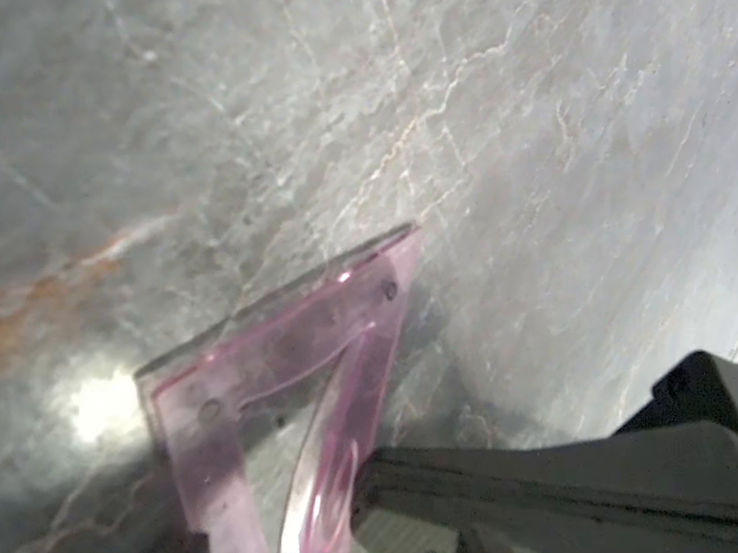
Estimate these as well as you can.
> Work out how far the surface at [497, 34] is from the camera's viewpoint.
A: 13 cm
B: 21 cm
A
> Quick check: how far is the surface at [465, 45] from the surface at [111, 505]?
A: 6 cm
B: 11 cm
B
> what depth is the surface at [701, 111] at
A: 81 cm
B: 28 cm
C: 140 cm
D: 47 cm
B
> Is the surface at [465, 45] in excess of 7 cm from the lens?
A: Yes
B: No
A
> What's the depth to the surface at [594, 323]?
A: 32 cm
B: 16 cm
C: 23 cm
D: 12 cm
C
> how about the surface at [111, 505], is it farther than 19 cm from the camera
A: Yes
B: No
B
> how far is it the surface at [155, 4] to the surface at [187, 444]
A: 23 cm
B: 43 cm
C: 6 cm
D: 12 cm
C
